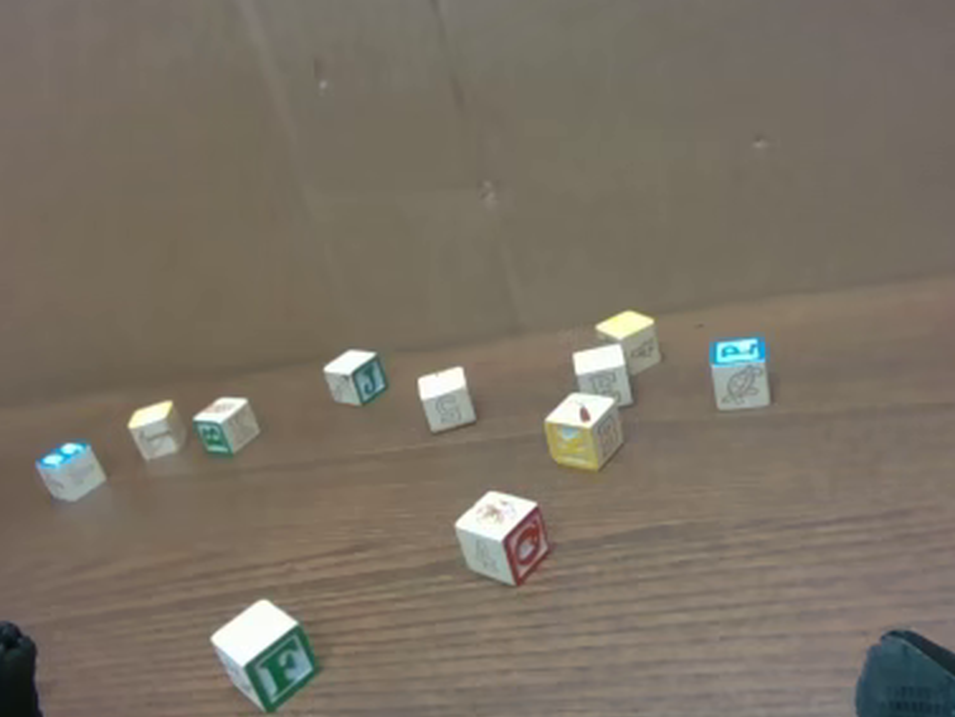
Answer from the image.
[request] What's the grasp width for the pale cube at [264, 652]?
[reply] 1.4 in.
